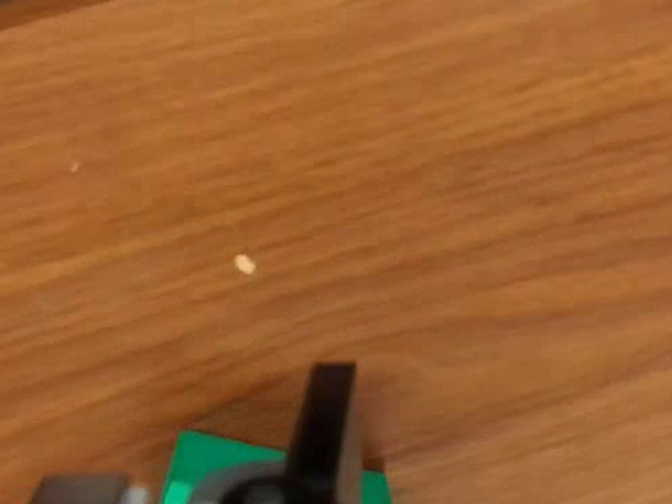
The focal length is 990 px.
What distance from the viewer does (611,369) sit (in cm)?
28.7

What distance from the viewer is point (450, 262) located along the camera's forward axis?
272 millimetres

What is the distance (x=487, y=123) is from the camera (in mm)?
260

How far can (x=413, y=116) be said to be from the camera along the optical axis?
259 millimetres

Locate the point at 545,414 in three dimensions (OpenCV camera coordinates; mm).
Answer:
(63, 49, 290)

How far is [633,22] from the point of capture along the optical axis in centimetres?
25.3

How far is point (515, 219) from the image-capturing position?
0.27m

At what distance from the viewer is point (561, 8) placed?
251 millimetres

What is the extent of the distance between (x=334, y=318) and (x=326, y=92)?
0.204 feet

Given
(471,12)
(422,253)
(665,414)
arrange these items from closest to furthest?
(471,12), (422,253), (665,414)

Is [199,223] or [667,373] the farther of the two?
[667,373]

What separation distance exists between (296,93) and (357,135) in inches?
0.73

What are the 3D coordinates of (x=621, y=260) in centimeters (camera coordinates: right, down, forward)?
(8.1, 0.2, 27.5)

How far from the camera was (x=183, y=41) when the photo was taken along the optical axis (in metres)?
0.25

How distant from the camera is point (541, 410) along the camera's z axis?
290mm

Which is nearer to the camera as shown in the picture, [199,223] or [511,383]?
[199,223]

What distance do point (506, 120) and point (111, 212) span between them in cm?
10.4

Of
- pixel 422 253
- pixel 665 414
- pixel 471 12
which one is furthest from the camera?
pixel 665 414

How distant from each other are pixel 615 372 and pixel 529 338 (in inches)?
1.19

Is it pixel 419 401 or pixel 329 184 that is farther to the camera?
pixel 419 401

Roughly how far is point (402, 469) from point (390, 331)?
0.148ft

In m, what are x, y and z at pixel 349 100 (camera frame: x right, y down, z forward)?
(0.004, -0.039, 0.257)
